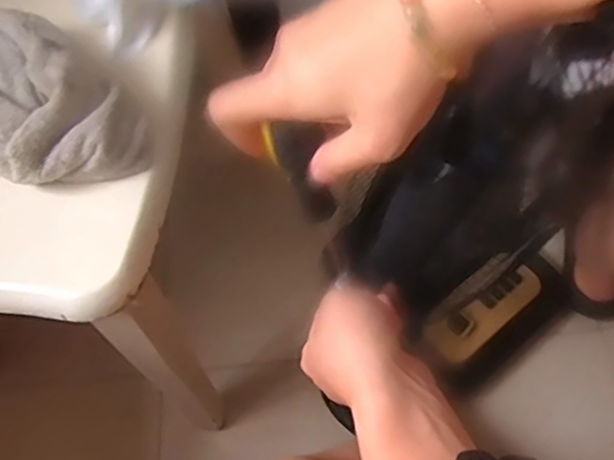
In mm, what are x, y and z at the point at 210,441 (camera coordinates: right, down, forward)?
(-129, 284, 848)

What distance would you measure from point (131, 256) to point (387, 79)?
0.874 feet

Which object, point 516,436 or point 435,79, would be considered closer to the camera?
point 435,79

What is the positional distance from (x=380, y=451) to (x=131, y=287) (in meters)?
0.23

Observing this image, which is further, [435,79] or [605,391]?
[605,391]

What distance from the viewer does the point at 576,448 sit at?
793 millimetres

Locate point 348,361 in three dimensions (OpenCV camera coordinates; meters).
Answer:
(0.023, 0.074, 0.355)

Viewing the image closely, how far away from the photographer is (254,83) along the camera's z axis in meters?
0.31

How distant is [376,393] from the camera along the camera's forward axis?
33.4cm

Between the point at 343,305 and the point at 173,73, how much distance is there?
0.31 metres

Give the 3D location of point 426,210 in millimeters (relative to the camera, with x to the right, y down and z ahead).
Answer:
(121, -19, 641)

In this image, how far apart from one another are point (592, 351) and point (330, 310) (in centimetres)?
59.1

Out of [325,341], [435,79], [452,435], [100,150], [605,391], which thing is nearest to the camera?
[435,79]

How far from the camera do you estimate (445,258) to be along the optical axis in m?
0.69

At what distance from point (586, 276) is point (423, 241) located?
28.2 centimetres

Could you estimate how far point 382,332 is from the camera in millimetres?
363

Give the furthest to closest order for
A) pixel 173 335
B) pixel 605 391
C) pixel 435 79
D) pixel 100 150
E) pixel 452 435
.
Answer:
pixel 605 391 > pixel 173 335 > pixel 100 150 > pixel 452 435 > pixel 435 79

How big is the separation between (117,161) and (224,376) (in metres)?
0.46

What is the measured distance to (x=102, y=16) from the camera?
60.1cm

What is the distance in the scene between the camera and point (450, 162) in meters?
0.60

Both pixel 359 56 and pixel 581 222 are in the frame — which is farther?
pixel 581 222

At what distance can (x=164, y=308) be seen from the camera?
1.975 ft

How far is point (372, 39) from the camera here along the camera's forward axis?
268 millimetres
